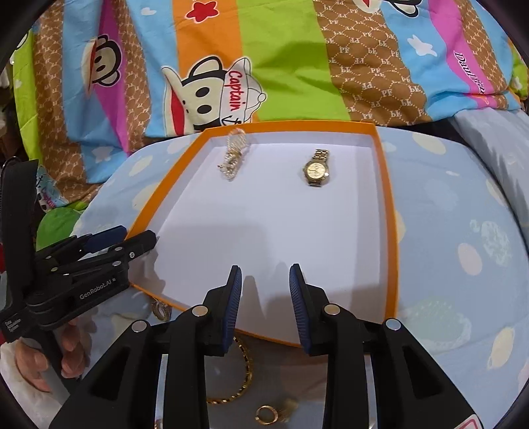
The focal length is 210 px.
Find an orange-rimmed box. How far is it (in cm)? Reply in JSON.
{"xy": [391, 231], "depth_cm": 12.3}
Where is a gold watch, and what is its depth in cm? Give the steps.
Position in the image: (315, 168)
Endpoints: (303, 167), (328, 167)
Size in the image = 328 - 303 = 25 px
True size ≈ 2.3 cm
Depth = focal length · true size / size in the image = 210 · 2.3 / 25 = 19.3 cm
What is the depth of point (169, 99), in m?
0.334
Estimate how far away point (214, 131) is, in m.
0.246
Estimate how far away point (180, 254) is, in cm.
16.6
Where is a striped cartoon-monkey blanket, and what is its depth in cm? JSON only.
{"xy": [281, 59], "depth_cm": 27.0}
